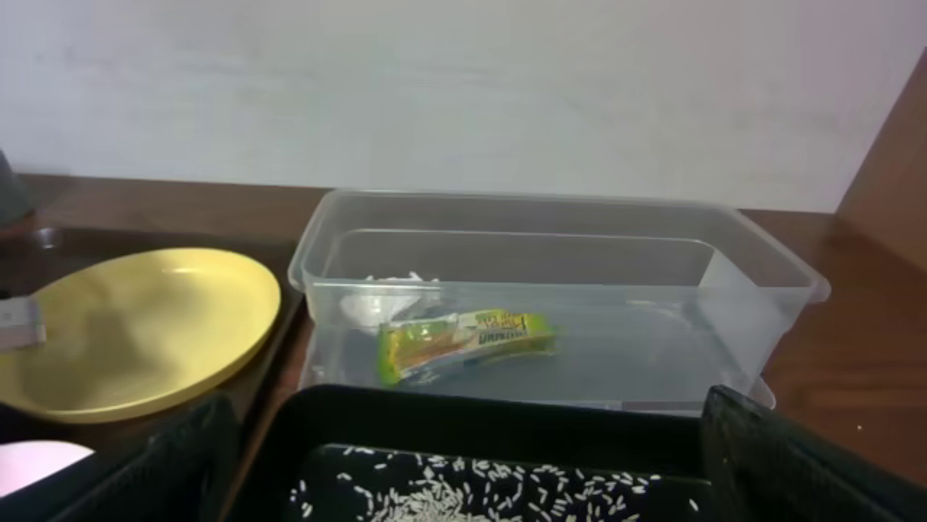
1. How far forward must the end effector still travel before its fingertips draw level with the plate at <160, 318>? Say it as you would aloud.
Twenty-four centimetres.
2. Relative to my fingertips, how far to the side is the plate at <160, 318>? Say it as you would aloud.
Left by twenty-three centimetres.
